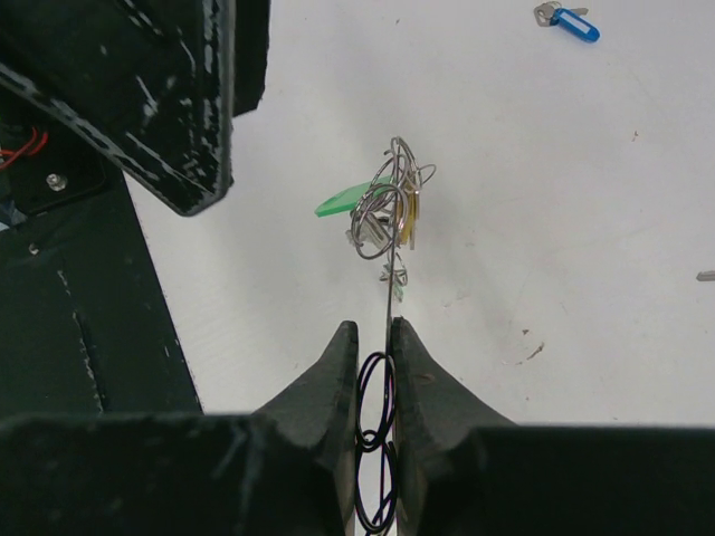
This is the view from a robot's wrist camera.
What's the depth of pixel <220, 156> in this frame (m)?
About 0.093 meters.

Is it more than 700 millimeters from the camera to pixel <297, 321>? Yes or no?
No.

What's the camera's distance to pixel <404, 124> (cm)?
About 40.9 centimeters.

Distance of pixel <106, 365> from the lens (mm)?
About 348 millimeters.

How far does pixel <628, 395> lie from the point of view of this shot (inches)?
About 13.1 inches.

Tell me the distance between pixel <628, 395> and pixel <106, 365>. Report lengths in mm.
About 373 millimeters.

